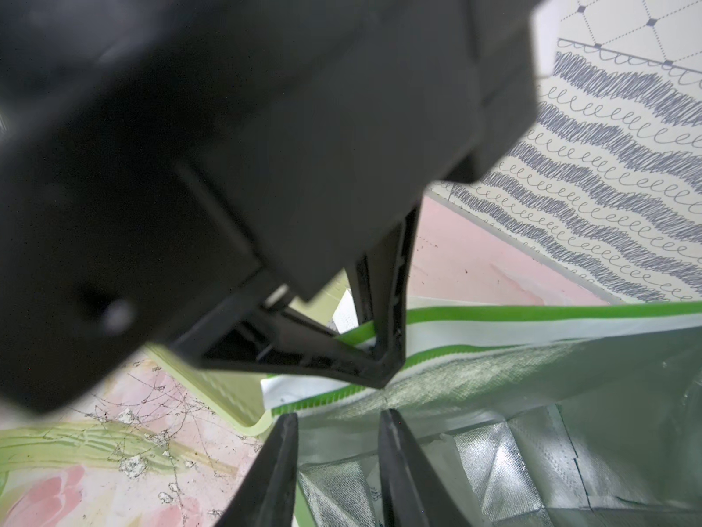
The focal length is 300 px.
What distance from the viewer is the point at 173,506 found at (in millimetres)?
282

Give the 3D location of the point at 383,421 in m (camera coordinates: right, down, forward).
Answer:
(0.009, 0.042, 0.086)

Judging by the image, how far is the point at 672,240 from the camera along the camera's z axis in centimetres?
40.7

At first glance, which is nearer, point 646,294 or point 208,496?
point 208,496

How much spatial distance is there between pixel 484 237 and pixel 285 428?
525 millimetres

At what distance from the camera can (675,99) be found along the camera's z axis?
0.34 metres

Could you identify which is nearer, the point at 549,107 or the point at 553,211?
the point at 549,107

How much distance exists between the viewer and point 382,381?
4.22 inches

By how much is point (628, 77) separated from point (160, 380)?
2.126 feet

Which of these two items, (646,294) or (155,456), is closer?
(155,456)

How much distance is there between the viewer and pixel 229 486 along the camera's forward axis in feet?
0.97

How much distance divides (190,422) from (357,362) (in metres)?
0.33

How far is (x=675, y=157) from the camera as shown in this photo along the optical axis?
36.5 cm

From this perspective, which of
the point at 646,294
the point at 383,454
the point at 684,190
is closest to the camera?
the point at 383,454

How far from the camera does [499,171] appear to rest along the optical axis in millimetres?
513

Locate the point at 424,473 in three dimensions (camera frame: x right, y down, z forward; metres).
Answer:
(0.016, 0.043, 0.067)

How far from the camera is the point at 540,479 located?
0.31 metres

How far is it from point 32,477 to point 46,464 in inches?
0.52

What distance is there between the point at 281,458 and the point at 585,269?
58.6 centimetres

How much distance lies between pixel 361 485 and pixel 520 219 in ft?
1.51

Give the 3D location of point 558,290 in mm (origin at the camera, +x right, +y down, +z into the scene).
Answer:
(317, 39, 473)

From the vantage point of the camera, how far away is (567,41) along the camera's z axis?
375 millimetres

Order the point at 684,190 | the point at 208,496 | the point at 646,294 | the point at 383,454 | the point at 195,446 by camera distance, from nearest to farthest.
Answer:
the point at 383,454 < the point at 208,496 < the point at 195,446 < the point at 684,190 < the point at 646,294
